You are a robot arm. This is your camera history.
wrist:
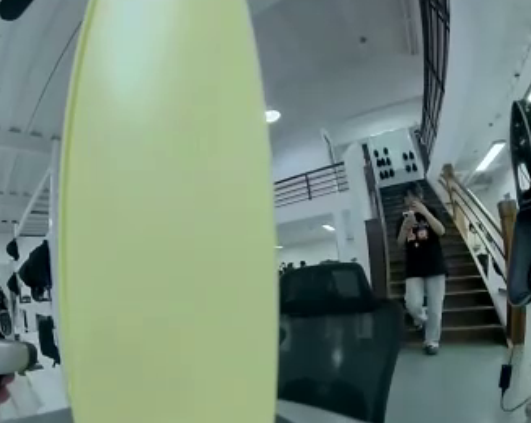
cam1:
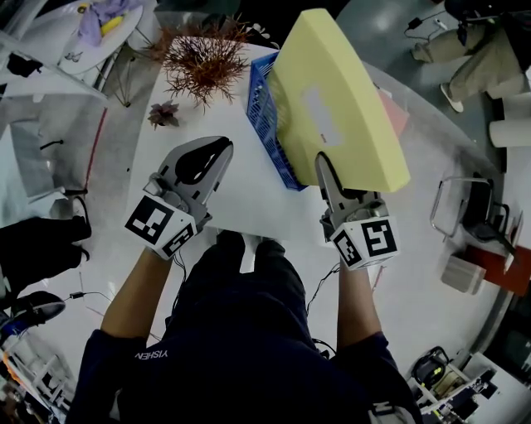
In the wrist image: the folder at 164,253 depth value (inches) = 1.9
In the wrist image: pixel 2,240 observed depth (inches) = 121.1
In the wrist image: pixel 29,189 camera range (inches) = 110.2
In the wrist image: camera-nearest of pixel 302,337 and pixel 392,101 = pixel 302,337
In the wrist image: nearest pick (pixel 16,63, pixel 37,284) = pixel 37,284
